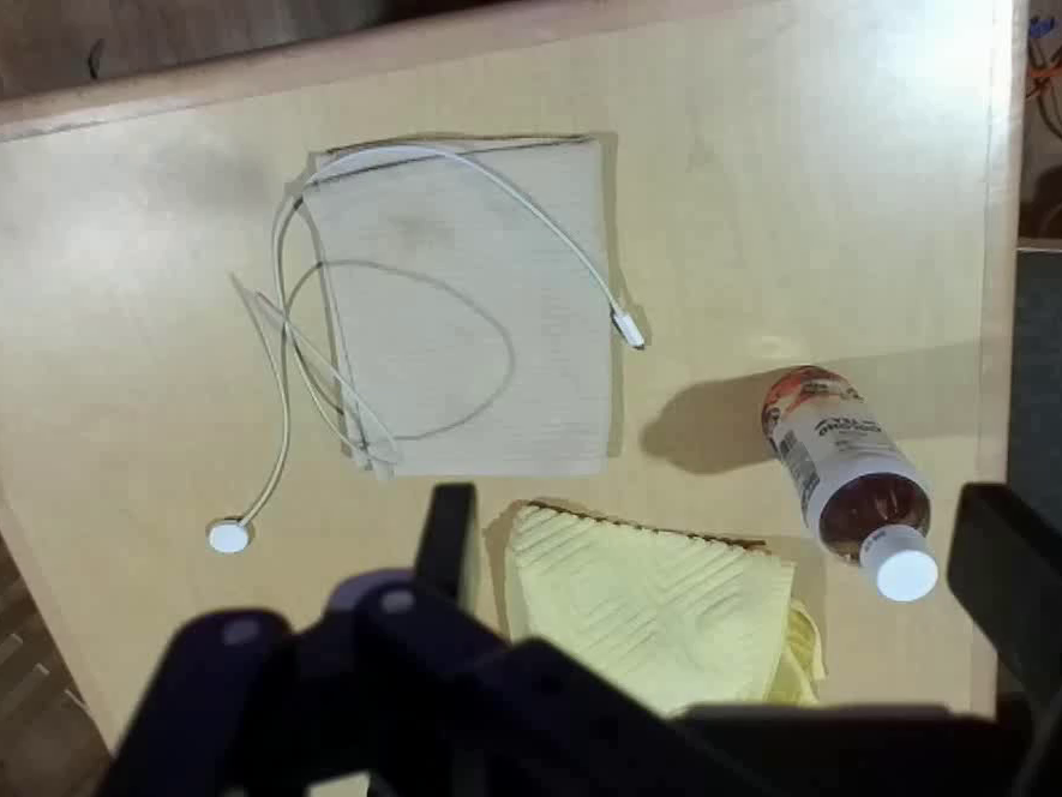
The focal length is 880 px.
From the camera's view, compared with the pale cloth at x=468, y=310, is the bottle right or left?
right

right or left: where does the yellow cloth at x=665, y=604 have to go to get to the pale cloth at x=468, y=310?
left

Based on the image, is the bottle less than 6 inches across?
Yes.

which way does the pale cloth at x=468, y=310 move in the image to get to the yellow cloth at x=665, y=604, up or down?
down

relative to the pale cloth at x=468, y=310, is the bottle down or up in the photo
down

